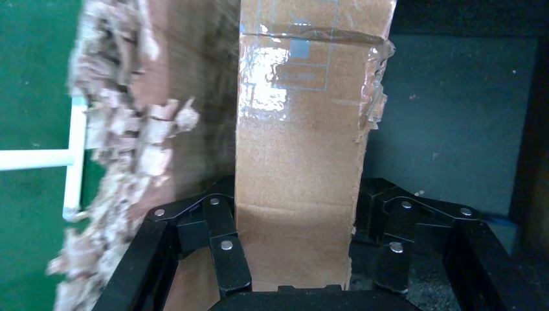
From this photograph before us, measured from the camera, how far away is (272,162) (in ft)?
0.377

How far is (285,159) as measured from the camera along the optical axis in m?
0.114
